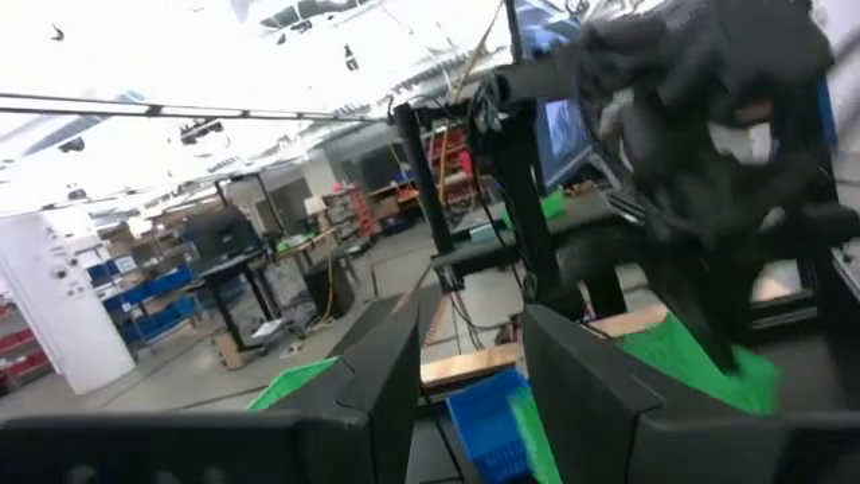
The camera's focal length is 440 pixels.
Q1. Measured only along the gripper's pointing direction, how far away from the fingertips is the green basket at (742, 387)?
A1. Still 14.5 centimetres.

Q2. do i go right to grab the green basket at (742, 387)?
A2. Yes.

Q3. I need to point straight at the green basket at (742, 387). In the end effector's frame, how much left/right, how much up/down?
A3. You'd move 19.7 centimetres to the right and 13.4 centimetres down.

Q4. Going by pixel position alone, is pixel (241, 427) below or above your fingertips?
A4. Pixel (241, 427) appears below the fingertips in the camera image.

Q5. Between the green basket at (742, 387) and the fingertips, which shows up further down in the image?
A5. In the image, the green basket at (742, 387) appears further down.

